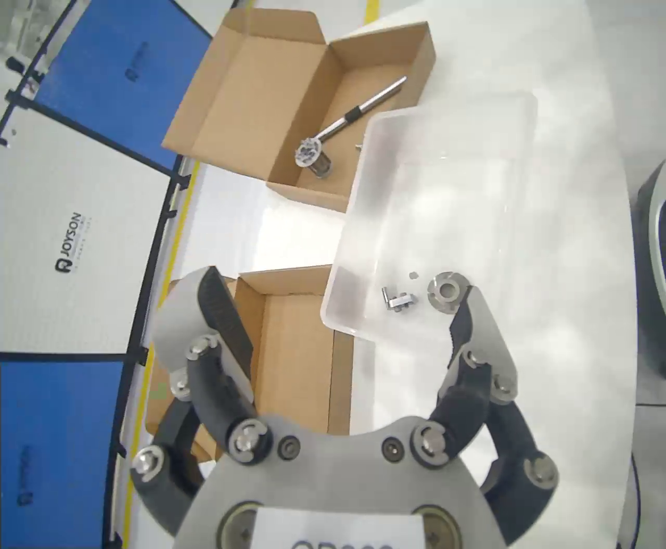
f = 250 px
Question: The spot at pixel 484,367 — depth? No need to be exact.
Answer: I'd estimate 8 centimetres.

Question: the spot at pixel 81,85 vs the spot at pixel 289,208, which is further away
Answer: The spot at pixel 81,85 is farther.

Question: 68 centimetres — is the spot at pixel 137,20 closer than that to the camera?
Answer: Nope.

